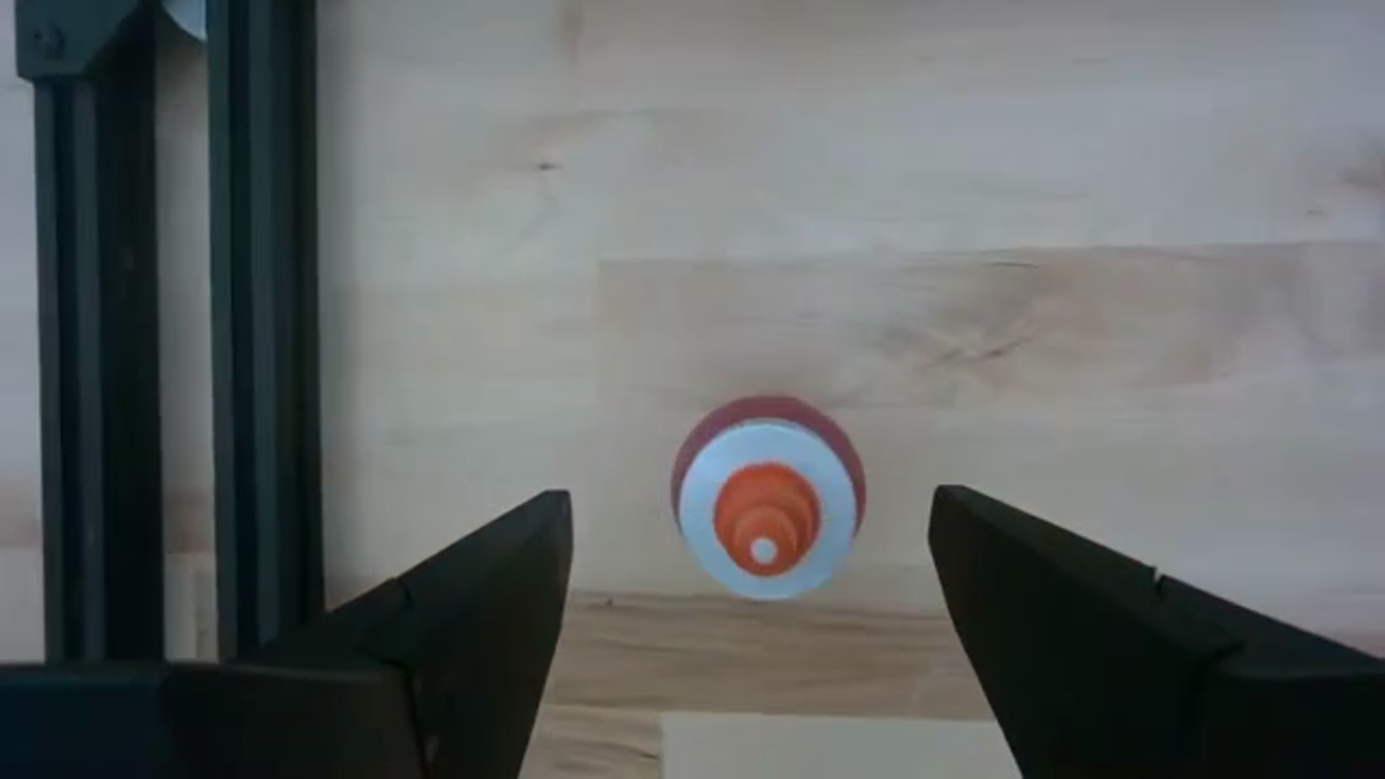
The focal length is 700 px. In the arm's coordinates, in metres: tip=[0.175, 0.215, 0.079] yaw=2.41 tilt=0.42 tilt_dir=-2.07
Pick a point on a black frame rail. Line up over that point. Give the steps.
Black frame rail: pixel (260, 325)
Going straight down, the gripper lands at: (767, 480)
Error right in the picture ≈ -0.146 m
Error up in the picture ≈ 0.046 m
Picture right, in the arm's axes = (cos(yaw), sin(yaw)) = (cos(2.41), sin(2.41)) = (-0.744, 0.668)
Picture up, in the arm's axes = (-sin(yaw), cos(yaw)) = (-0.668, -0.744)
Move = error right × picture right + error up × picture up = -0.146 × (-0.744, 0.668) + 0.046 × (-0.668, -0.744) = (0.078, -0.132) m
New position = tip + move = (0.175, 0.215) + (0.078, -0.132) = (0.253, 0.083) m
Length of the move = √(0.078² + (-0.132)²) = 0.153 m
Lined up before the move (within 0.02 m)? 0.153 ≥ 0.02, so no
